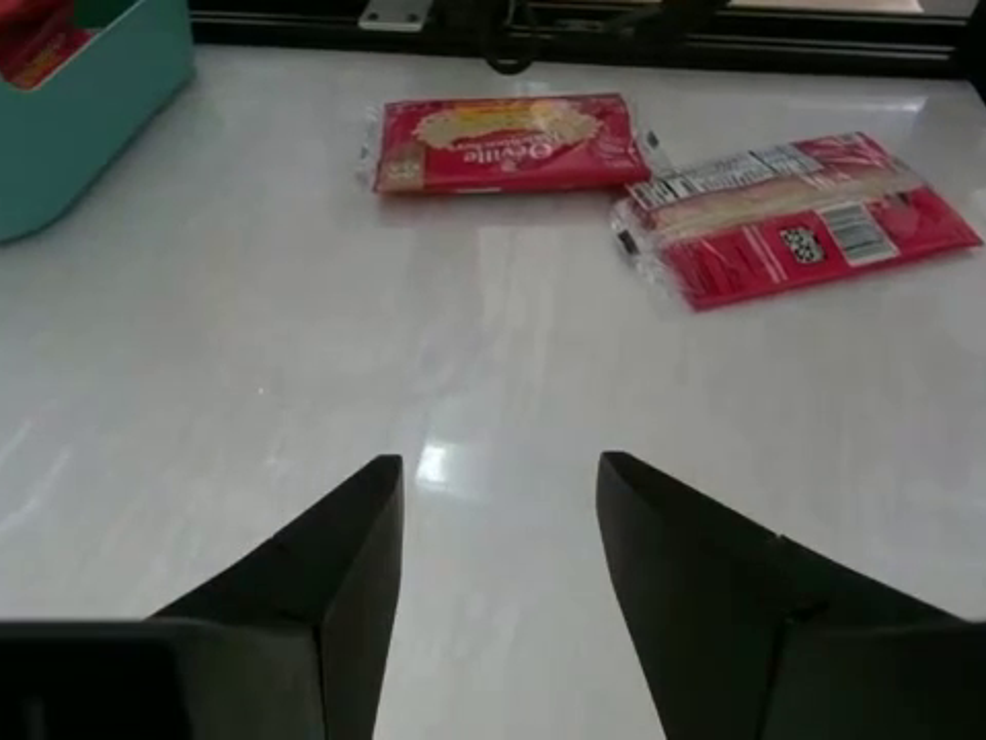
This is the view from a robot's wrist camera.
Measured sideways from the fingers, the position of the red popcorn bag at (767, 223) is 163 millimeters right.
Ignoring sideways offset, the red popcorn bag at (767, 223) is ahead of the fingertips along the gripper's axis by 264 millimeters.
